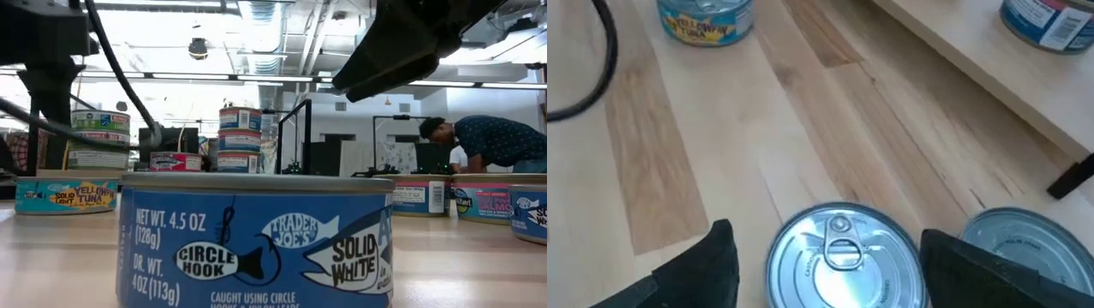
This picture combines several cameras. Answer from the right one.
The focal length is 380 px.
- What's the along-axis gap between the gripper tips and the silver-lidded tin at (847, 275) in millimeters?
- 71 mm
- Do the fingers need to come up or go down in the wrist cam's view to aim at the silver-lidded tin at (847, 275)?
- Down
- In the left-right direction, how far is the silver-lidded tin at (847, 275) from the fingers in millimeters?
- Right by 14 mm
